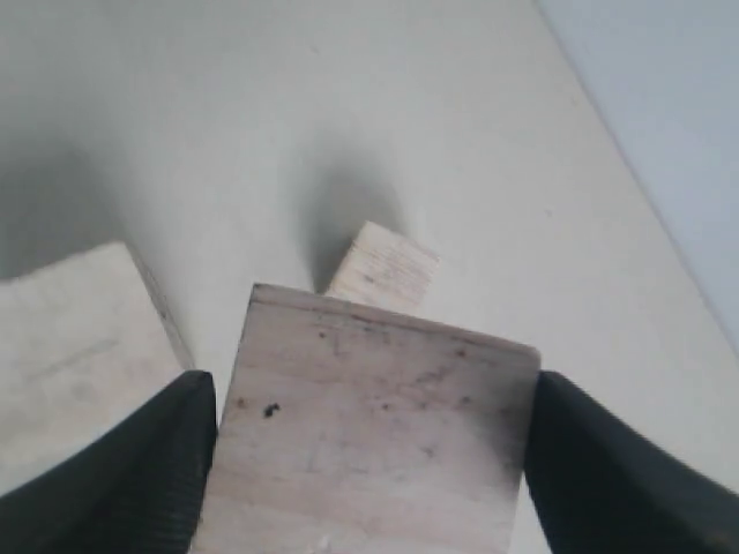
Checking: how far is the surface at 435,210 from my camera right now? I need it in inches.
14.9 in

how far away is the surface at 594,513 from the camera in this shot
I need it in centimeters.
8.8 cm

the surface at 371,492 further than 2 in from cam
Yes

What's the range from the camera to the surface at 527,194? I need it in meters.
0.396 m

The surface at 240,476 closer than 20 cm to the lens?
Yes

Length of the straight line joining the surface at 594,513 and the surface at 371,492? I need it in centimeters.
3.8 cm

